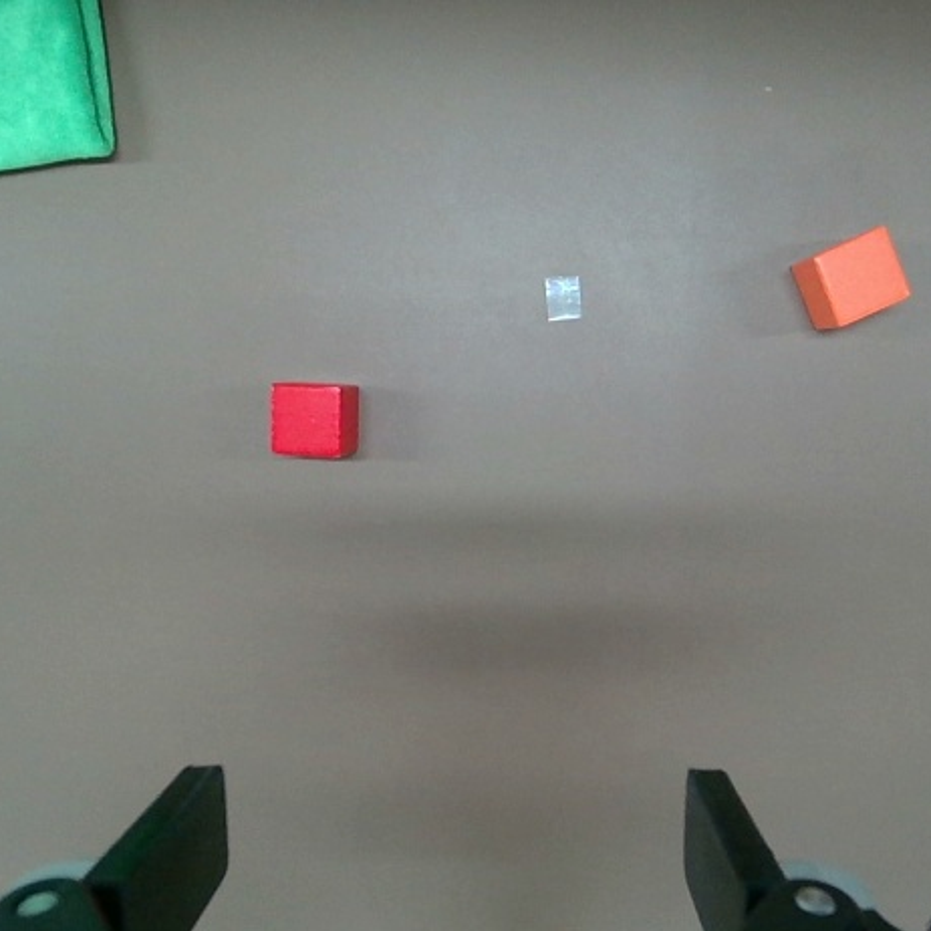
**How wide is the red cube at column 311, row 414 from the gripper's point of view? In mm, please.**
59 millimeters

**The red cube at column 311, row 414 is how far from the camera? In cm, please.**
53.2 centimeters

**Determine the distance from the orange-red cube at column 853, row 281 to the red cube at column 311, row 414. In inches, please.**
14.5 inches

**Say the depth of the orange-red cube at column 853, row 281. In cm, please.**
50.4 centimeters

